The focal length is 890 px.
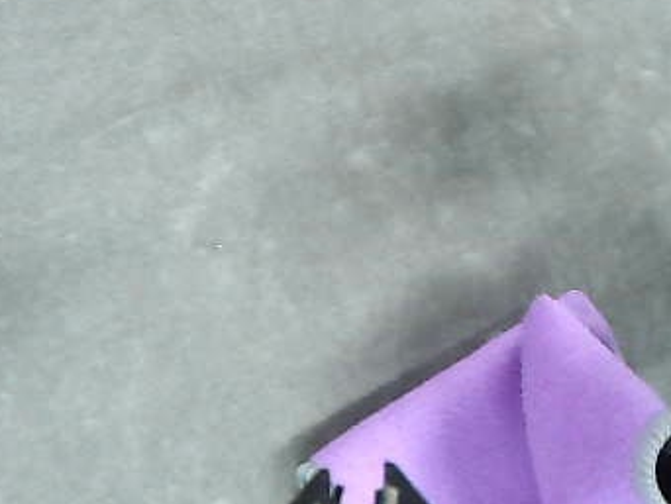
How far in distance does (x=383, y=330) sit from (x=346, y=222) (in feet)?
0.14

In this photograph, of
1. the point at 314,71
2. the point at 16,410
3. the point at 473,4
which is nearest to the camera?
the point at 16,410

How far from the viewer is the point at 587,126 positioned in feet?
1.27

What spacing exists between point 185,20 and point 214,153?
2.12 inches

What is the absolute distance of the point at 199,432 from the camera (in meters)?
0.31

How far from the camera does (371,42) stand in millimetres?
366

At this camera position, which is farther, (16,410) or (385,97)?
(385,97)

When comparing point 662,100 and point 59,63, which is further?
point 662,100

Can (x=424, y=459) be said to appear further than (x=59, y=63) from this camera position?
No

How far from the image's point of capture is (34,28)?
0.33 meters

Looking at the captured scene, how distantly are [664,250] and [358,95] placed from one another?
14.8cm

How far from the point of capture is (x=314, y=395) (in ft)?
1.06

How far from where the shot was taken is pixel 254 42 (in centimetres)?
35.2

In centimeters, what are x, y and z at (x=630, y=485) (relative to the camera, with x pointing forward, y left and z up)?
(23.2, -7.8, -6.2)

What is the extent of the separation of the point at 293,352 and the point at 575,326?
10.2 cm

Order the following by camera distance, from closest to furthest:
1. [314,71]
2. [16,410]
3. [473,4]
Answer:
1. [16,410]
2. [314,71]
3. [473,4]

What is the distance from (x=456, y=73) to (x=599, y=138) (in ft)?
0.23

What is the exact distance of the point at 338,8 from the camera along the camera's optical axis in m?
0.37

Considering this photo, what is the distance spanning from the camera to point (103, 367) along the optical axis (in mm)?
307

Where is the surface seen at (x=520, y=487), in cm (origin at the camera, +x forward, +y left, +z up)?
(30.2, -6.4, -8.1)

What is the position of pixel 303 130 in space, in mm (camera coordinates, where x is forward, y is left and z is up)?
(348, 13, 47)

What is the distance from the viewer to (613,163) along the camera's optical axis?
38.5cm

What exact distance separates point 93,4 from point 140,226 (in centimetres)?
8.6
